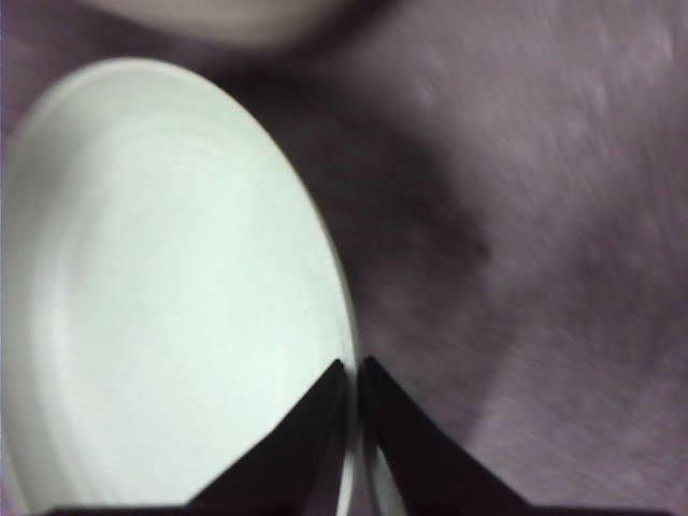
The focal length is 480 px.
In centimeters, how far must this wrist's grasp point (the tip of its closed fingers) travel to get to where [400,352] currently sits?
5.0

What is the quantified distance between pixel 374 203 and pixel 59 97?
0.367ft

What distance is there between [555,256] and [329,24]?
0.348 ft

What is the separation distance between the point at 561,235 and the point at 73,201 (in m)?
0.171

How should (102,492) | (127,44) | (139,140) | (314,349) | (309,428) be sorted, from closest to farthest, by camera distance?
(309,428)
(314,349)
(139,140)
(102,492)
(127,44)

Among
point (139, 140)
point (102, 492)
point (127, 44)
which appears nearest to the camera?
point (139, 140)

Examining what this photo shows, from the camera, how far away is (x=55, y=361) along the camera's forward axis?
0.628ft

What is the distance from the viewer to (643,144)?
0.478ft

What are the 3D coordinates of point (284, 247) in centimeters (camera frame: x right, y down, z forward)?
(-2.0, -0.3, 13.9)

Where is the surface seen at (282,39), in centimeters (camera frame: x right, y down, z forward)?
(-2.3, -7.2, 16.2)

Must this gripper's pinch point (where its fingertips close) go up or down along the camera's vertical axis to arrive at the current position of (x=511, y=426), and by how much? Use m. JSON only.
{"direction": "down", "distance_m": 0.025}

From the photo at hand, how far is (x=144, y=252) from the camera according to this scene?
17.0 centimetres

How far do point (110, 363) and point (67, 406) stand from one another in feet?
0.095

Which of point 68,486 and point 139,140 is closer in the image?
point 139,140

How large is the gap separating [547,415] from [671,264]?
58 millimetres

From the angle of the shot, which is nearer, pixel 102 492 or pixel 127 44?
pixel 102 492

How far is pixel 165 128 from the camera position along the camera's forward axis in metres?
0.152

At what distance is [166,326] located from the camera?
0.167 m

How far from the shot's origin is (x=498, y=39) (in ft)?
0.527

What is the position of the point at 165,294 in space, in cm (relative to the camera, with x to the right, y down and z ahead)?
(-6.4, 1.3, 16.6)

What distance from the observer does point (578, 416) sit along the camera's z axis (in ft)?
0.493

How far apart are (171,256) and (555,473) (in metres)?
0.142

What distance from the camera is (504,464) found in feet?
0.517

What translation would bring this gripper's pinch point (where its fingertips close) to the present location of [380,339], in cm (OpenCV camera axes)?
(0.9, 0.0, 5.0)

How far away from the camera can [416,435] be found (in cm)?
8.3

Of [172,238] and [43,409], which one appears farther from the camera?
[43,409]

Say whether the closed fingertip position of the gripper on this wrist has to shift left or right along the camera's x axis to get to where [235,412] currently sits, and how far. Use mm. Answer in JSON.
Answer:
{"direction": "left", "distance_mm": 38}
